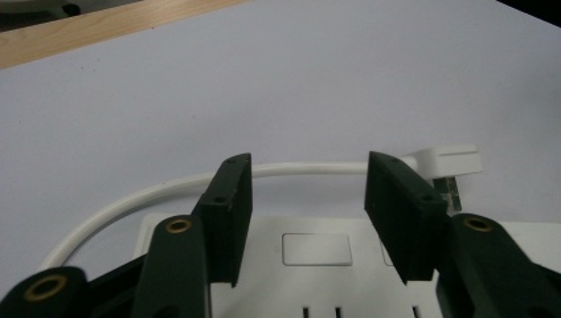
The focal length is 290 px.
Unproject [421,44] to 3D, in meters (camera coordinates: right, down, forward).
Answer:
(0.141, -0.116, 0.287)

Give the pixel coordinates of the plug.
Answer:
[449, 162]

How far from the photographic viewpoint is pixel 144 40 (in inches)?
9.74

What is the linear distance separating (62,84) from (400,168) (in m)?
0.235

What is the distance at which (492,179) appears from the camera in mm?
189

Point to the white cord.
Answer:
(199,182)

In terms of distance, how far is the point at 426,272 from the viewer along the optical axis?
0.249ft

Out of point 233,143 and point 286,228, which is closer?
point 286,228

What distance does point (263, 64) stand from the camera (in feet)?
0.797

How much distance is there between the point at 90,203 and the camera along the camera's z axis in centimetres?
15.3

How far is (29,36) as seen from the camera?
0.269 m

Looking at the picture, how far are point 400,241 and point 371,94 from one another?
6.80 inches

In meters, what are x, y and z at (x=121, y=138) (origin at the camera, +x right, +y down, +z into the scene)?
(-0.102, -0.013, 0.182)

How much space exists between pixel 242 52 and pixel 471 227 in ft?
0.745

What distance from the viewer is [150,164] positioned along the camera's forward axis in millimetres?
172

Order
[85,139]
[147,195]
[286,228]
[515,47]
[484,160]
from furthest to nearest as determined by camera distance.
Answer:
1. [515,47]
2. [484,160]
3. [85,139]
4. [147,195]
5. [286,228]

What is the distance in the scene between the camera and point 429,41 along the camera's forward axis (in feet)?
0.959

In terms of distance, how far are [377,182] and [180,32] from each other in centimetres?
24.1

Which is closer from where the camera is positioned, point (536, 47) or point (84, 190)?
point (84, 190)
